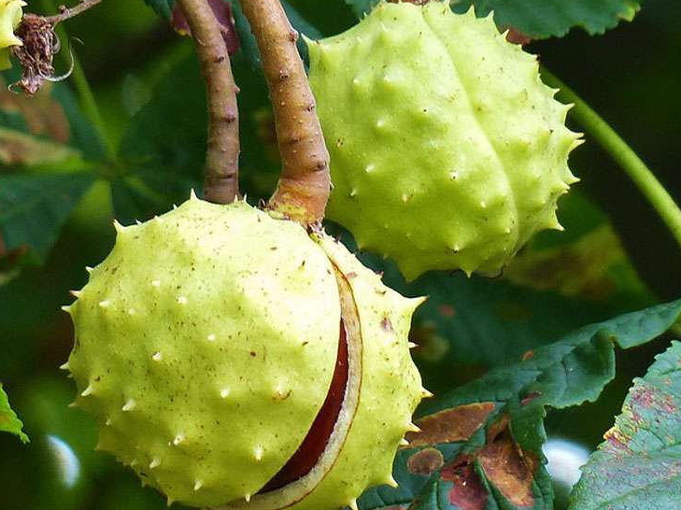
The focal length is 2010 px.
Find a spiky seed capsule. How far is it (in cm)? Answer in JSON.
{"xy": [246, 363], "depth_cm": 30.3}
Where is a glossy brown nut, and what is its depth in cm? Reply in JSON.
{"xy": [317, 426], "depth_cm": 31.1}
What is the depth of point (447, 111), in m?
0.345
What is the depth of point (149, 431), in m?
0.310
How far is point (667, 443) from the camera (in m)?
0.336
